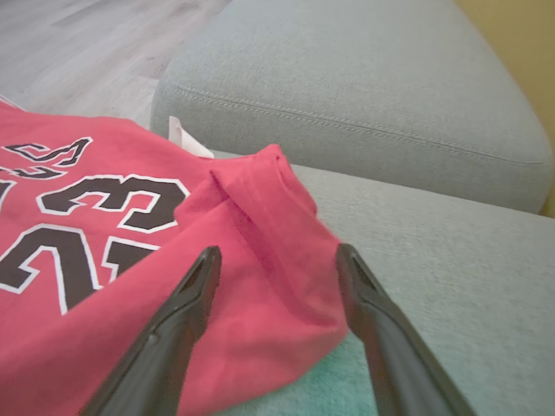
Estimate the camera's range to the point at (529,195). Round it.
0.36 m
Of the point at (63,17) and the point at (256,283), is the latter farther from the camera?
no
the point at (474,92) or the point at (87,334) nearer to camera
the point at (87,334)
